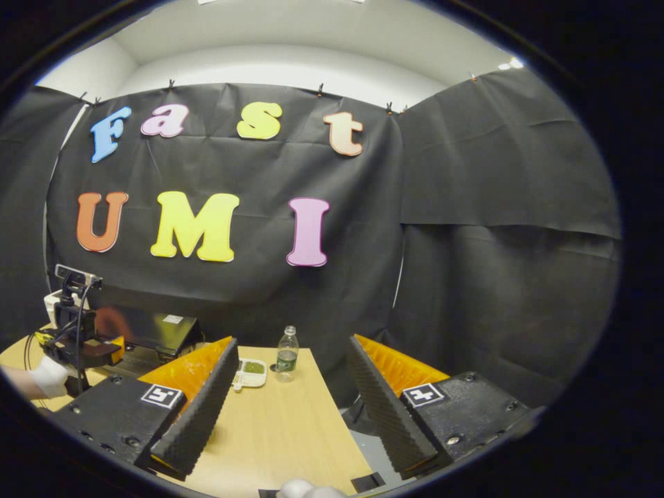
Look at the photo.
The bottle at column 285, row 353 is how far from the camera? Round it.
The camera is 56 centimeters from the bottle at column 285, row 353.
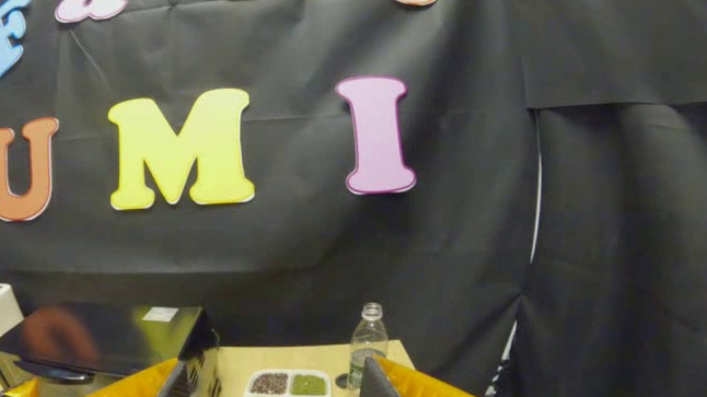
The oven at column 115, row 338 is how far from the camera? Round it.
The camera is 40 centimeters from the oven at column 115, row 338.
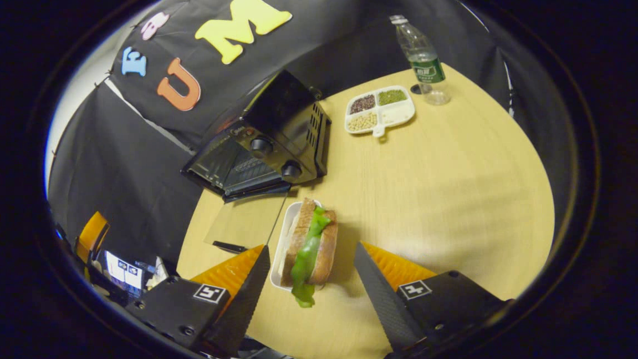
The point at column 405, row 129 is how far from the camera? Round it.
The camera is 29 centimeters from the point at column 405, row 129.
